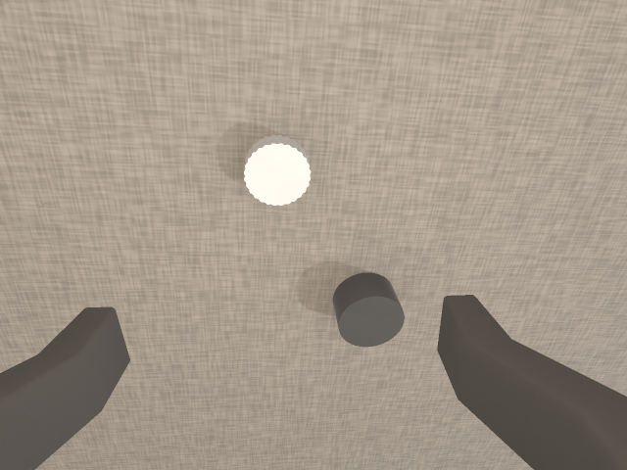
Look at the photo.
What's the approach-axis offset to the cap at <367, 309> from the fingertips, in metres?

0.131 m

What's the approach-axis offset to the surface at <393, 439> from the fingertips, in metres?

0.177 m

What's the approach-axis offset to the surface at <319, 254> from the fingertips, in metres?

0.152 m

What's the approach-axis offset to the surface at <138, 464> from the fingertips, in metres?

0.154 m

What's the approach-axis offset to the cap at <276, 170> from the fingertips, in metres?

0.129 m

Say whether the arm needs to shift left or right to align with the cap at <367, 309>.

right

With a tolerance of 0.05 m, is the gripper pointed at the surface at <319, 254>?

no

